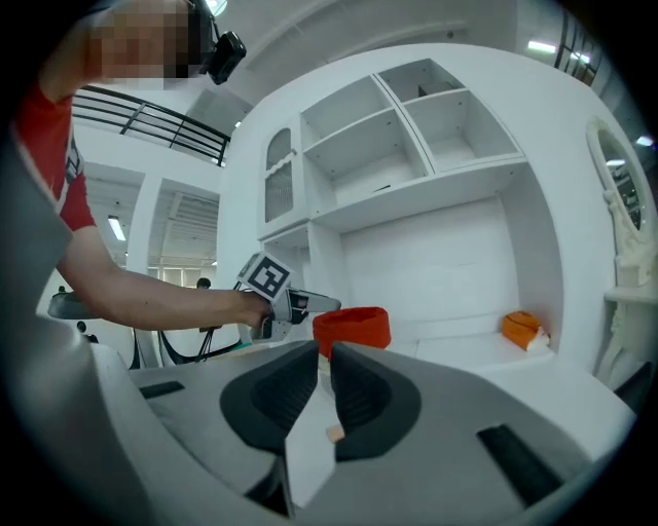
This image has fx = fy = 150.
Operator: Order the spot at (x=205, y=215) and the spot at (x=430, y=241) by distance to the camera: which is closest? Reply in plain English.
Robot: The spot at (x=205, y=215) and the spot at (x=430, y=241) differ in depth, and the closer of them is the spot at (x=430, y=241).
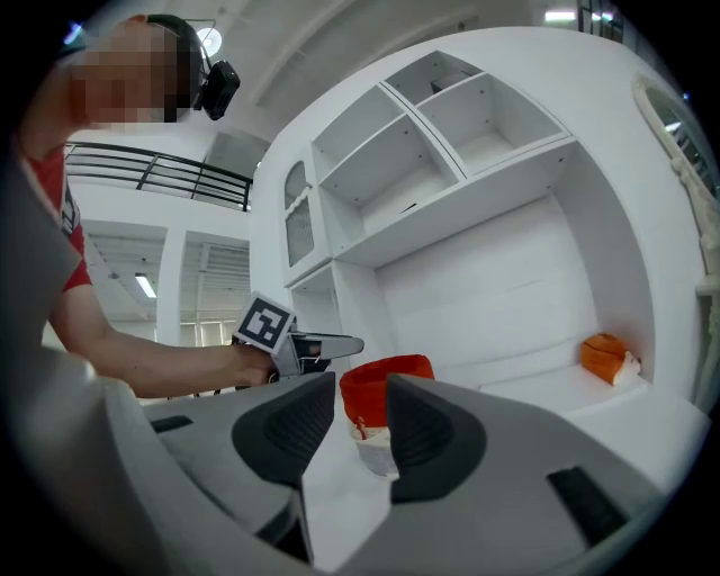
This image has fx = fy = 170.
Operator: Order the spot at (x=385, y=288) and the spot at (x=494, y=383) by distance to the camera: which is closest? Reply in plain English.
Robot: The spot at (x=385, y=288) and the spot at (x=494, y=383) differ in depth, and the closer of them is the spot at (x=494, y=383).
